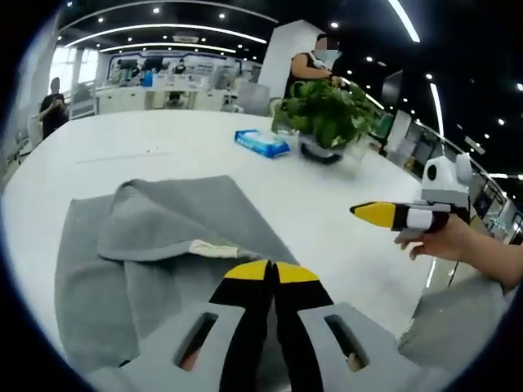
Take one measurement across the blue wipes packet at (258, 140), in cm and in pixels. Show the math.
Actual size: about 17.6 cm
Opposite edges: (239, 131), (287, 153)
Size in the image = sqrt((287 - 239)^2 + (153 - 131)^2) = 53 px
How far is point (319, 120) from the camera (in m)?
0.472
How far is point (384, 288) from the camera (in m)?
0.200
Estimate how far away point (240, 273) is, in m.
0.092
